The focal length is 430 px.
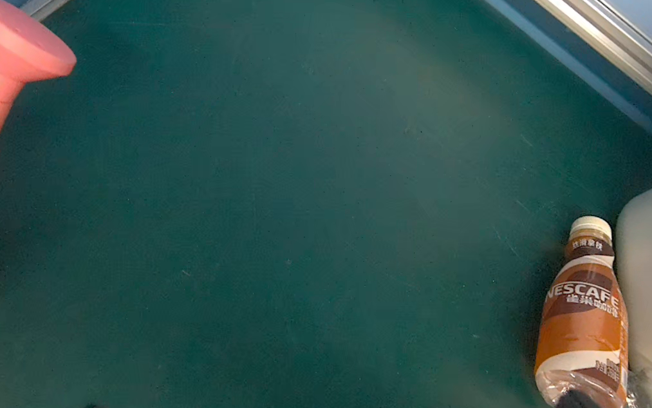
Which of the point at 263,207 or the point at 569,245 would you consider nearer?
the point at 263,207

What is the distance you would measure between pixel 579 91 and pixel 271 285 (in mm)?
414

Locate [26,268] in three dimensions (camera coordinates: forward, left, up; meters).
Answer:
(0.250, 0.171, -0.033)

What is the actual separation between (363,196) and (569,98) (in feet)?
0.973

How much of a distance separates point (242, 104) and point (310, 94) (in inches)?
2.31

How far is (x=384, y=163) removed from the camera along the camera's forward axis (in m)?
0.358

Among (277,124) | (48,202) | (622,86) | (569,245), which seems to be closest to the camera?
(48,202)

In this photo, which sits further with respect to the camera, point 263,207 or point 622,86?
point 622,86

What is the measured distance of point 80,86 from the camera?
28.9cm

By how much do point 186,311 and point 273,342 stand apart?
5.7cm

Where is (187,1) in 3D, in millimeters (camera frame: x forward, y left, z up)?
(336, 112, 153)

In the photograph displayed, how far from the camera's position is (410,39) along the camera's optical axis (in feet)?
1.350

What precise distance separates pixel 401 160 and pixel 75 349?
0.258 meters

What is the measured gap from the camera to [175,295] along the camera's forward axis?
0.275 meters

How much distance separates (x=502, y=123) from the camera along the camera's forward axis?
42.2 cm

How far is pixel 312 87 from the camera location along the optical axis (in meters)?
0.353

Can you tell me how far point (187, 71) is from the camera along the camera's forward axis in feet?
1.043

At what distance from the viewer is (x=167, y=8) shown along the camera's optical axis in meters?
0.328

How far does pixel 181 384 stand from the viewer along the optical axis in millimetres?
263

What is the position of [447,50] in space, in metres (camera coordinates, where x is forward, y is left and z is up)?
(0.425, -0.123, 0.145)

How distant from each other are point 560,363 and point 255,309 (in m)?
0.208

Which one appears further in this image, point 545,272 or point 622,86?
point 622,86

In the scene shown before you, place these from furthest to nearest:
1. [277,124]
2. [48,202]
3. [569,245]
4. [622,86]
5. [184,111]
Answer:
[622,86] > [569,245] > [277,124] > [184,111] > [48,202]
